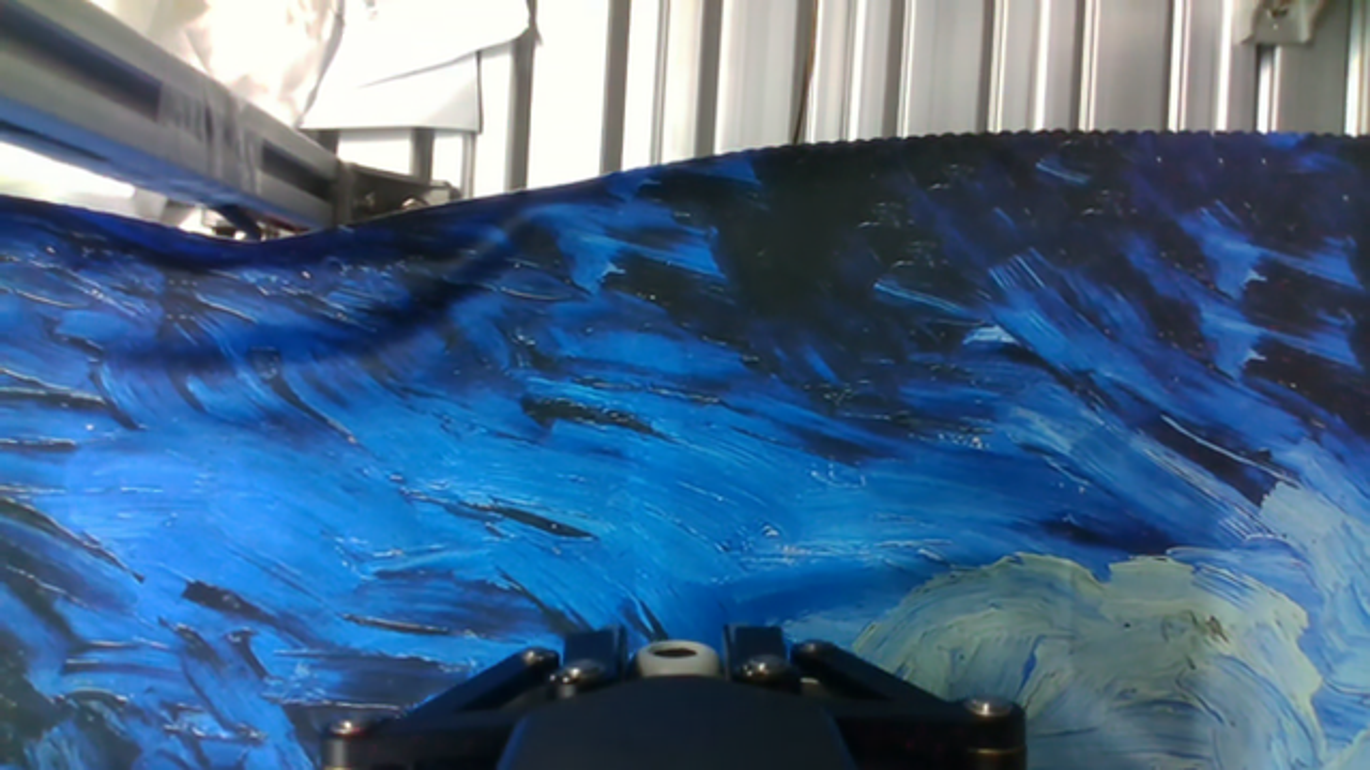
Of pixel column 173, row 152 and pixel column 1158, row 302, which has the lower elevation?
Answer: Pixel column 1158, row 302.
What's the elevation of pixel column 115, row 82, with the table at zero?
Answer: 7.3 inches.
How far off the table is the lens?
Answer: 16.1 inches.
